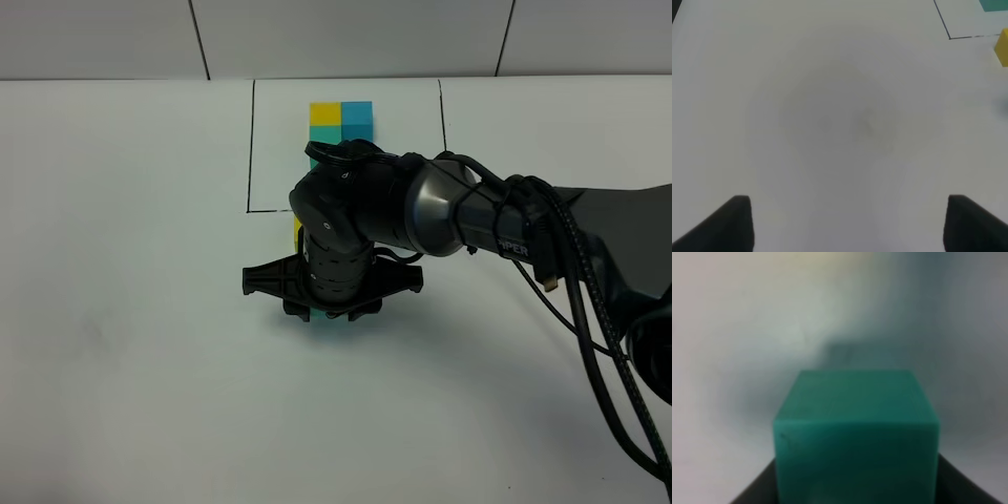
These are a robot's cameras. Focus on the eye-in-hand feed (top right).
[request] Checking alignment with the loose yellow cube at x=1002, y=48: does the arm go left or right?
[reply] Right
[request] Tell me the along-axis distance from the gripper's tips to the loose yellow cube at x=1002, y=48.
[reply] ~309 millimetres
